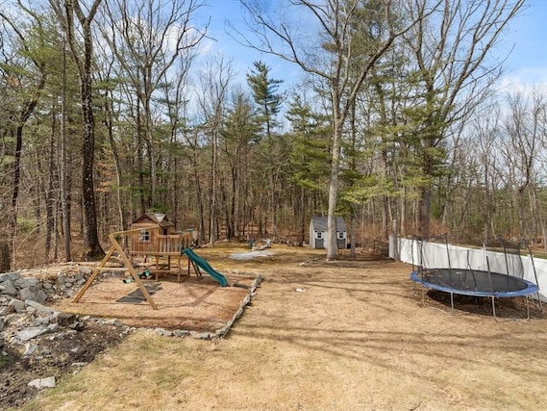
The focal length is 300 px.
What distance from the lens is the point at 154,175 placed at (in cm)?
1389

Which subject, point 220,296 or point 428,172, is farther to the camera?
point 428,172

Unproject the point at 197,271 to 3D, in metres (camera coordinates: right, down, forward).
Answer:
(-2.16, 1.88, 8.57)

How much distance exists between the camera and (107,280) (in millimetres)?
7828

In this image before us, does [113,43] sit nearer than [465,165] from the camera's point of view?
Yes

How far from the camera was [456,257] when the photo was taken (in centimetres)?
907

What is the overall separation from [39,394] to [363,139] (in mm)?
14763

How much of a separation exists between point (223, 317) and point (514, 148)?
2451cm

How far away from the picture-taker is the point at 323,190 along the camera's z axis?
1446 cm

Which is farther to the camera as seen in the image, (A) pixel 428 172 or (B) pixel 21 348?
(A) pixel 428 172

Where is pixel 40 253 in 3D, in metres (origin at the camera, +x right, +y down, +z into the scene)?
(-10.32, 2.13, 13.39)

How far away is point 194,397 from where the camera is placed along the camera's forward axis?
119 inches

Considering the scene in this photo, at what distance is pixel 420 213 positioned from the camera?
47.5ft

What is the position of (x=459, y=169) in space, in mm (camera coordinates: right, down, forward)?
(13863, -2655, 22491)

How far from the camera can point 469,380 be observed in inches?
134

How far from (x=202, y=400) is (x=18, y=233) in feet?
34.2

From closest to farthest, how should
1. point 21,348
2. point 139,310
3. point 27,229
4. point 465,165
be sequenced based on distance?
1. point 21,348
2. point 139,310
3. point 27,229
4. point 465,165

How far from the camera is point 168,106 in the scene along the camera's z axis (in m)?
18.5

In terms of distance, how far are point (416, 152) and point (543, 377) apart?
424 inches

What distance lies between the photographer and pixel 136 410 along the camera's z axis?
2764mm

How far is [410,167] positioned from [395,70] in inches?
192

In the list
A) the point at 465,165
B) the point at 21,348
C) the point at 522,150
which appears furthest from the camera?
the point at 465,165

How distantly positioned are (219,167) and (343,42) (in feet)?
49.7
